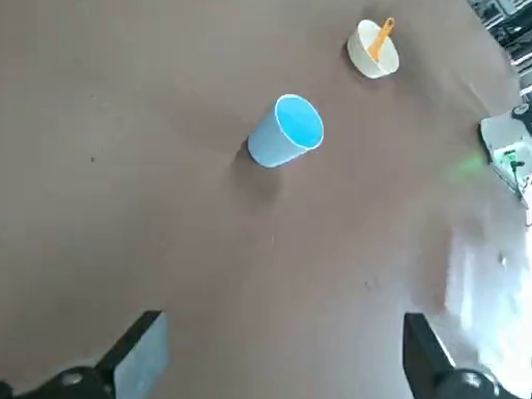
Input: How far must I push the gripper forward so the fingertips line up with the light-blue cup in metres? No need to be exact.
Output: about 0.34 meters
Input: Is the light-blue cup within 0.04 meters of the gripper's line of approach?
Output: no
